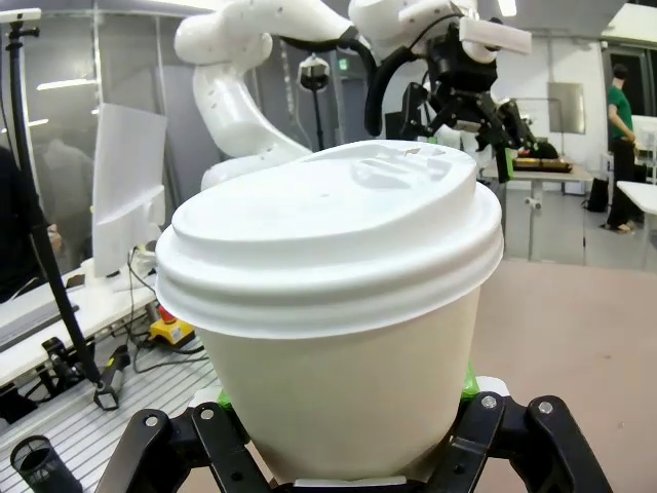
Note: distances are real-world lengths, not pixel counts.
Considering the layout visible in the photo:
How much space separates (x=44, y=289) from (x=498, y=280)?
1266 millimetres

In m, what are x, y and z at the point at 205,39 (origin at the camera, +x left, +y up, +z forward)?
(0.249, 0.438, 0.646)

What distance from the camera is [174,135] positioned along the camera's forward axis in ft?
10.154

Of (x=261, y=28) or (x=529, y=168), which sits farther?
(x=529, y=168)

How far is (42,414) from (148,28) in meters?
3.203

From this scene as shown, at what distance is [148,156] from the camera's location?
99.9 centimetres

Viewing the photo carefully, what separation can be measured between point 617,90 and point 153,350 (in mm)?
4305

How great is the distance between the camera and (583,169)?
69.32 inches

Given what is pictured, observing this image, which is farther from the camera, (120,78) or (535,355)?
(120,78)

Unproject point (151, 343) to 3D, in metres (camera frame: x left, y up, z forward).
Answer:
(0.435, -0.218, 0.833)

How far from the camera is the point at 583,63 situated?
14.079ft

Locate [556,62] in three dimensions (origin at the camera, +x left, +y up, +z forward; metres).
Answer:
(-3.584, 3.019, 4.528)

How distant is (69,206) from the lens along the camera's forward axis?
7.640 ft

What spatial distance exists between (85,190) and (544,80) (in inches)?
243.23

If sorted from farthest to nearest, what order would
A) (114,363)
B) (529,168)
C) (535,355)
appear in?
1. (529,168)
2. (114,363)
3. (535,355)

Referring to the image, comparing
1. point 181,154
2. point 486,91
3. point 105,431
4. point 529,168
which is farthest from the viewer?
point 181,154

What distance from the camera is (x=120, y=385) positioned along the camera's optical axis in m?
0.664

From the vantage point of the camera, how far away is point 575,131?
4750 millimetres

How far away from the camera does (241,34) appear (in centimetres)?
64.9

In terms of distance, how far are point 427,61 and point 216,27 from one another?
480 mm

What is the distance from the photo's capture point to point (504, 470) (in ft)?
0.876

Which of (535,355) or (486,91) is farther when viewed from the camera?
(535,355)

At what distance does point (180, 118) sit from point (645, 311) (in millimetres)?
3528
